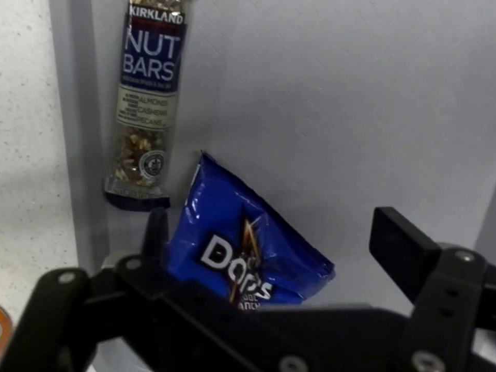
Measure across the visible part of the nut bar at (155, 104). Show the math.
True size: about 3.7 cm
Edge pixels: (117, 101), (177, 107)
Size in the image = sqrt((177 - 117)^2 + (107 - 101)^2) = 60 px
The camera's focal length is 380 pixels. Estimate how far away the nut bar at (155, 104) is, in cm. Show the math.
Distance = focal length * true size / size in the image = 380 * 3.7 / 60 = 23.4 cm
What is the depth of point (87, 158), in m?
0.252
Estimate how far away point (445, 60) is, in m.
0.224
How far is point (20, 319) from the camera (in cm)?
9.0
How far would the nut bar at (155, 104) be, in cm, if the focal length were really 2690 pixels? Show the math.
Distance = focal length * true size / size in the image = 2690 * 3.7 / 60 = 165.9 cm
